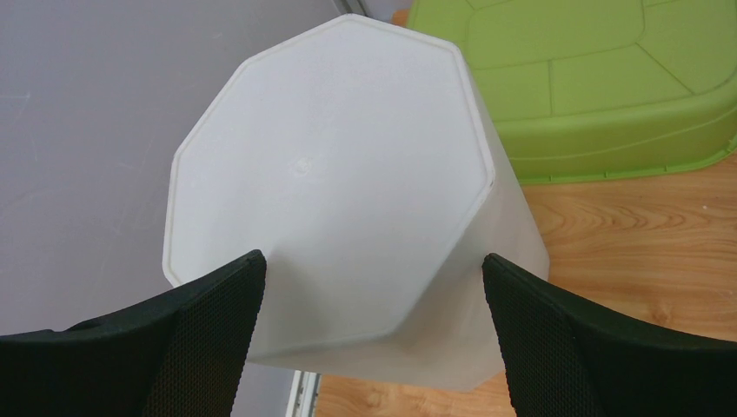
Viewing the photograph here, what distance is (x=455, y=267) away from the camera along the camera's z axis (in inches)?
5.09

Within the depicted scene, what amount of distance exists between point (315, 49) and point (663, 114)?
303 millimetres

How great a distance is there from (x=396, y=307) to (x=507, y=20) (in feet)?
1.26

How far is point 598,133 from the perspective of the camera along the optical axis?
1.102 ft

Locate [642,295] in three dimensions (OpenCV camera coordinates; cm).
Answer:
(24.4, 7.6, 33.8)

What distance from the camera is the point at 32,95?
229 mm

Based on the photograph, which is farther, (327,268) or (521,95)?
(521,95)

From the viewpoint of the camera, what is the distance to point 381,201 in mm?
137

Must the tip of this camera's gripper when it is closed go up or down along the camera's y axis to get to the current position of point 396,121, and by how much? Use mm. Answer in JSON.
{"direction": "up", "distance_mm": 54}

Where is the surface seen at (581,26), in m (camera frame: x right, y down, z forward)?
(0.201, -0.181, 0.362)

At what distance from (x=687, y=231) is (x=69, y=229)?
502 mm

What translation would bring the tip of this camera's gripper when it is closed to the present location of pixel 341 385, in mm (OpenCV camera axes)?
(-36, 172, 262)

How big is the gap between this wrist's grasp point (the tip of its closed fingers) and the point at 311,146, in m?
0.05

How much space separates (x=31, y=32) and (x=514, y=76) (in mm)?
378

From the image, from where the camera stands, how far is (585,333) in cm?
7.6

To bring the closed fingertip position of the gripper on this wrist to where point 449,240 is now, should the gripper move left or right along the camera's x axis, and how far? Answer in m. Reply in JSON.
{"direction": "right", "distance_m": 0.025}

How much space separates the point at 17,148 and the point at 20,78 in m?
0.04

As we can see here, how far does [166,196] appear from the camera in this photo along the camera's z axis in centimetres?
31.2

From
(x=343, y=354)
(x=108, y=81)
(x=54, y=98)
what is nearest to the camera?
(x=343, y=354)

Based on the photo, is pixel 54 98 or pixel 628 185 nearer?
pixel 54 98

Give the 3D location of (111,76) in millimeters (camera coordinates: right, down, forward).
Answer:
(-191, -98, 268)

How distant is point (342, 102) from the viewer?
159mm

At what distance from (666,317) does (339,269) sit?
33.8 centimetres

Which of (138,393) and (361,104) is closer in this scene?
(138,393)

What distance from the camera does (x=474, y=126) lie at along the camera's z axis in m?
0.13

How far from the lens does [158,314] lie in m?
0.08

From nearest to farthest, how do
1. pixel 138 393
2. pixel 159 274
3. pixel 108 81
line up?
pixel 138 393 → pixel 108 81 → pixel 159 274
